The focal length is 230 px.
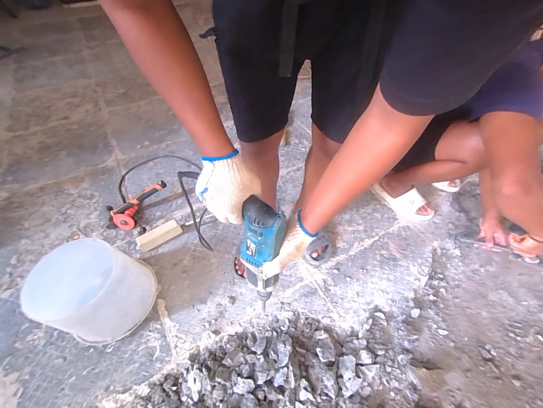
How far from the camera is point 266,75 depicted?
47.1 centimetres

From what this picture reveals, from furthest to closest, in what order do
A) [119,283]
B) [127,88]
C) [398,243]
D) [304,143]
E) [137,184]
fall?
1. [127,88]
2. [304,143]
3. [137,184]
4. [398,243]
5. [119,283]

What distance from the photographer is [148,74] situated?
12.80 inches

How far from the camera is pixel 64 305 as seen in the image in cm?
56.0

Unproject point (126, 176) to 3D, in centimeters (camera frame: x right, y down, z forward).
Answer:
(-71.7, -13.8, 113.4)

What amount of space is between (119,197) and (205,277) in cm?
56.4

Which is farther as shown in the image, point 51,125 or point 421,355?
point 51,125

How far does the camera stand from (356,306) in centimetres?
77.9

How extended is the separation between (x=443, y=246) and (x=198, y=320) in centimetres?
98.5

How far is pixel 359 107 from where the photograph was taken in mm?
475

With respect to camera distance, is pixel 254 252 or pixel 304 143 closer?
pixel 254 252

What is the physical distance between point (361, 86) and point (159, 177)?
1.008 metres

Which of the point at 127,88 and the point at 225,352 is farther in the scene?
the point at 127,88

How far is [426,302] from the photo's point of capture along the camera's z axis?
32.55 inches

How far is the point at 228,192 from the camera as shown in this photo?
0.395m

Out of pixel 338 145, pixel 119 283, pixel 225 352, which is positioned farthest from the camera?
pixel 225 352

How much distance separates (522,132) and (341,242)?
23.23 inches

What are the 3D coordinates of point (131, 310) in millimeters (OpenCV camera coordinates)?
(-416, 314, 679)

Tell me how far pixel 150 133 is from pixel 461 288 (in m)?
1.627

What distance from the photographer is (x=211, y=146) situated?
38.6cm

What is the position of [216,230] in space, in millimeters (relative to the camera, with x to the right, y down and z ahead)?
(-230, 111, 958)

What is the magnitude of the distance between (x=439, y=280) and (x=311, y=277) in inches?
19.37

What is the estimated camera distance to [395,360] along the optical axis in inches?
28.26
